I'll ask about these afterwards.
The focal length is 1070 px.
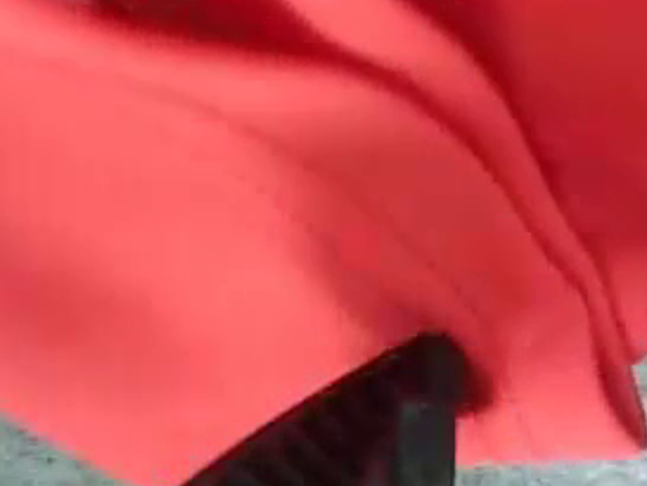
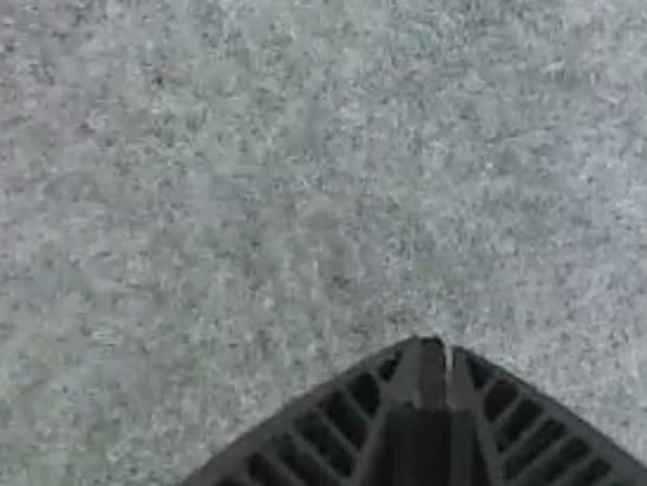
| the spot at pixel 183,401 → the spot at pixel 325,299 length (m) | 0.040 |
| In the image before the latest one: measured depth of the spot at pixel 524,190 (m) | 0.123 |
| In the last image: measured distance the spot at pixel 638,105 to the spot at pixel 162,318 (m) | 0.136 |
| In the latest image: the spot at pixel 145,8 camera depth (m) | 0.263 |
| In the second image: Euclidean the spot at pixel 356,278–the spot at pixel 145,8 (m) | 0.081 |
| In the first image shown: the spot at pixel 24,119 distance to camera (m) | 0.127 |
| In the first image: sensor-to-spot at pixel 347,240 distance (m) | 0.132 |
